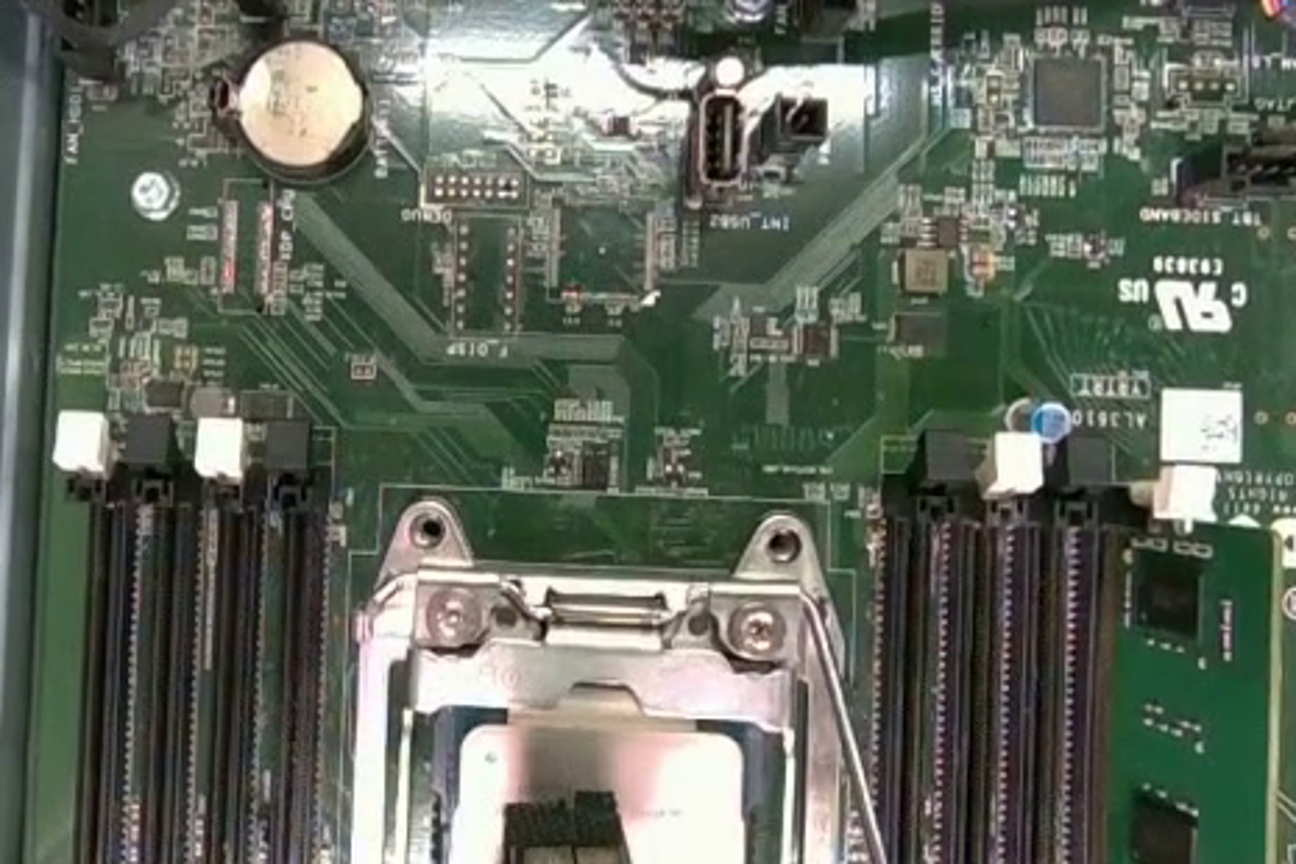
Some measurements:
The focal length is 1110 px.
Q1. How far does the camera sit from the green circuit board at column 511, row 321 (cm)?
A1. about 18 cm

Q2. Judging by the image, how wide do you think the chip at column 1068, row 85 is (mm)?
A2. about 11 mm

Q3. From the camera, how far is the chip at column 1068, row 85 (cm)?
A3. about 18 cm

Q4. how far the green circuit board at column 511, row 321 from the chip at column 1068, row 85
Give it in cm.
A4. about 10 cm

